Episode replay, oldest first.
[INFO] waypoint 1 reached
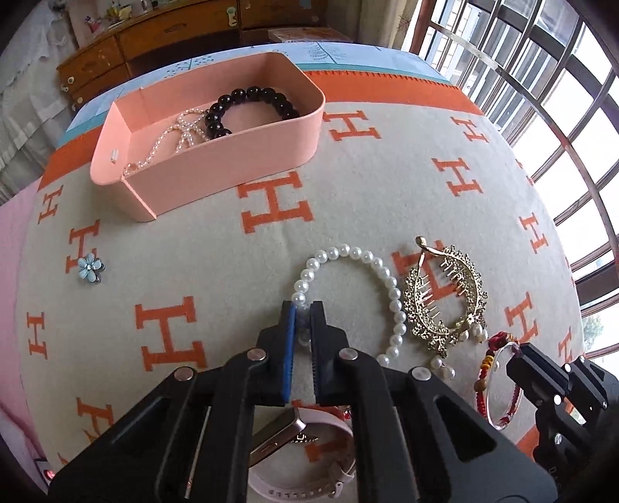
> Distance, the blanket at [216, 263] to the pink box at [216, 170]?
6 cm
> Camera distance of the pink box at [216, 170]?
14 cm
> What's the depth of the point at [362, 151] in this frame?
19 cm
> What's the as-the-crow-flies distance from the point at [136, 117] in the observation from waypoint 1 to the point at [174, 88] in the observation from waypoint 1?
5 cm
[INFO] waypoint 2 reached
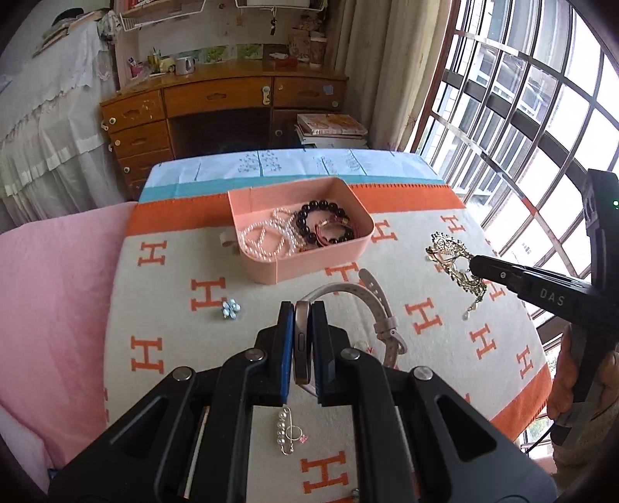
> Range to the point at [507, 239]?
56 cm
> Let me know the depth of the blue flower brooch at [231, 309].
25 cm
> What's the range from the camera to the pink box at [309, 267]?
29 cm
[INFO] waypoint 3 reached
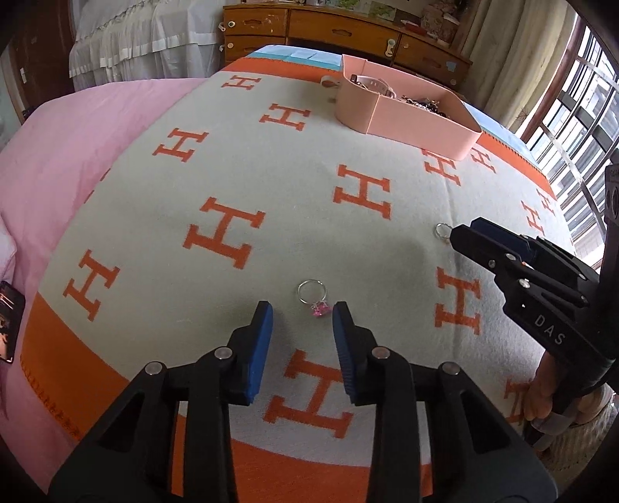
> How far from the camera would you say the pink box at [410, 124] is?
20 cm
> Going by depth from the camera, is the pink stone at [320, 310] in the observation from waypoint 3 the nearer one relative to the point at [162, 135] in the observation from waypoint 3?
yep
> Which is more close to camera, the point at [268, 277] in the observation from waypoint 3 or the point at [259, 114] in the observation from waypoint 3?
the point at [268, 277] in the observation from waypoint 3
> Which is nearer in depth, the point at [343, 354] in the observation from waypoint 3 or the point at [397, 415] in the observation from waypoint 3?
the point at [397, 415] in the observation from waypoint 3
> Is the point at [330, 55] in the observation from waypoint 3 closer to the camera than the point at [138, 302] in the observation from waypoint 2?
nope
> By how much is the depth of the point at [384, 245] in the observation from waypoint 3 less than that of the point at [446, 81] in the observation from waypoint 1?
13 cm
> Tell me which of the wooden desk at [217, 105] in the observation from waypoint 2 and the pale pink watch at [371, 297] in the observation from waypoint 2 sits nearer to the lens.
the pale pink watch
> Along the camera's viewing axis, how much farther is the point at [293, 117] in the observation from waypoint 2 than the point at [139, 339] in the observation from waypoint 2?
80 cm
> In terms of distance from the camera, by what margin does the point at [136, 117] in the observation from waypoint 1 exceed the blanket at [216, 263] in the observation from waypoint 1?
3 cm
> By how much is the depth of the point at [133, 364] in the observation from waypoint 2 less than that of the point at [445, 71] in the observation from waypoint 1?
34 cm
